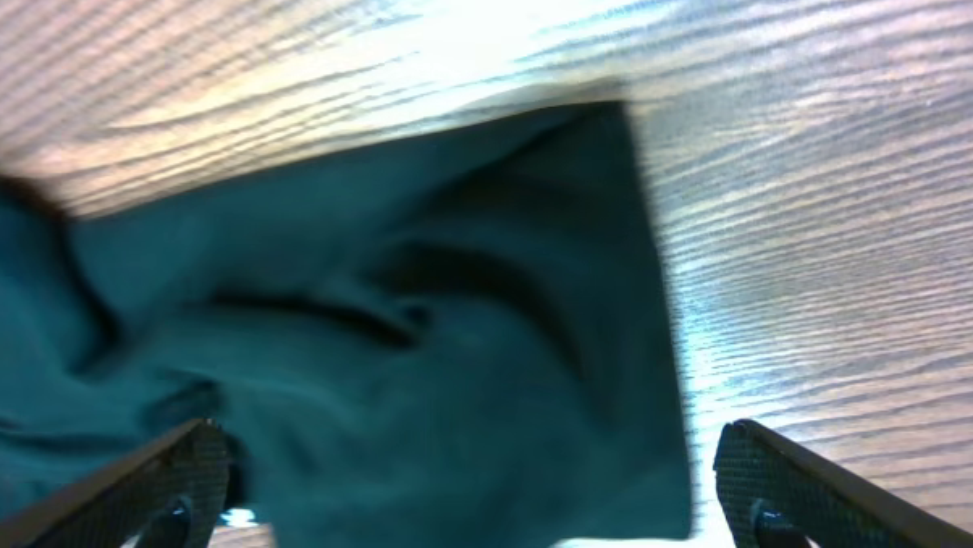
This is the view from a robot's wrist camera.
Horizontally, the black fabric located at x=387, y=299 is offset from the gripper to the left.
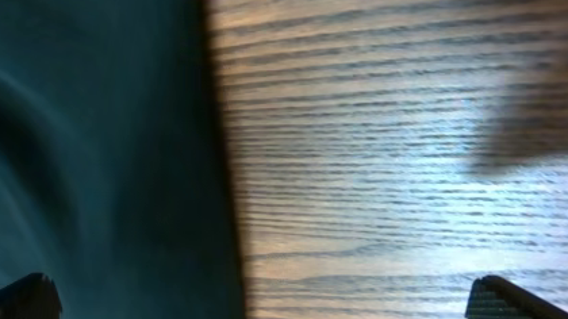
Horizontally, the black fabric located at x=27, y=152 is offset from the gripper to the left.
